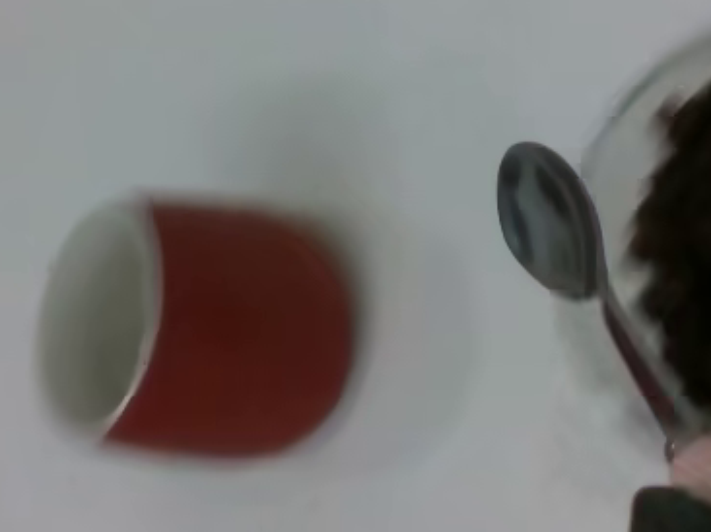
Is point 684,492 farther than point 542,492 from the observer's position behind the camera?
No

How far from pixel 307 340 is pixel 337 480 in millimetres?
55

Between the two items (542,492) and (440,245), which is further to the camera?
(440,245)

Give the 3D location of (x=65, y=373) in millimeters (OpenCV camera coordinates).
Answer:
(-101, 37, 406)

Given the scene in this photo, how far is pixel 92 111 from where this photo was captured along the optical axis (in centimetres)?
59.5

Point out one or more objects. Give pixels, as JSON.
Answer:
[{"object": "pink-handled metal spoon", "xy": [614, 329]}]

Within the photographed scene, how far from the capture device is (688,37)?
13.61 inches

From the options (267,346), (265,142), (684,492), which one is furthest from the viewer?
(265,142)

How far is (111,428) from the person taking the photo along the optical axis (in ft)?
1.219

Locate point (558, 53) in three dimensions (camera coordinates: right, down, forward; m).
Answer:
(0.064, -0.068, 0.379)

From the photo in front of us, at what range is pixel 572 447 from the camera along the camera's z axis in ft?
1.171

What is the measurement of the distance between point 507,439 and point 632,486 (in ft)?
0.151

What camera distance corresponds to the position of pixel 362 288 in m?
0.431

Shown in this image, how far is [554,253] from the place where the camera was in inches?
7.89

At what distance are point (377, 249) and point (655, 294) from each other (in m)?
0.170

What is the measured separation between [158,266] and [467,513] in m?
0.127

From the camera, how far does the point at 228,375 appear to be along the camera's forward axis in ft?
1.273

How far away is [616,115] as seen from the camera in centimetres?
35.9
